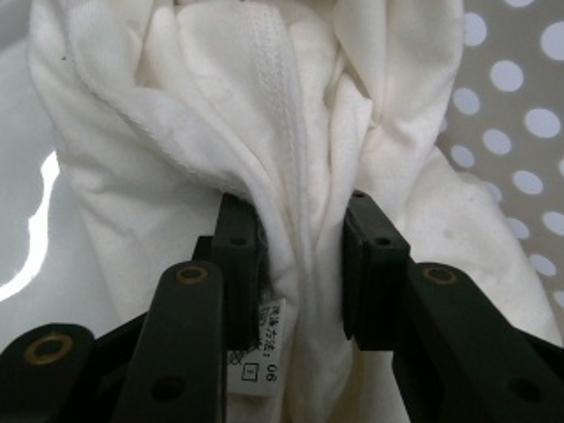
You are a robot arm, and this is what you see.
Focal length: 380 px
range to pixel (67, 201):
0.136 metres
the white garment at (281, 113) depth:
0.097 metres
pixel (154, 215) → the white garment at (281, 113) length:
0.044 metres
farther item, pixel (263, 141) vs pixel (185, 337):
pixel (263, 141)
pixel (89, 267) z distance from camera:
0.135 metres
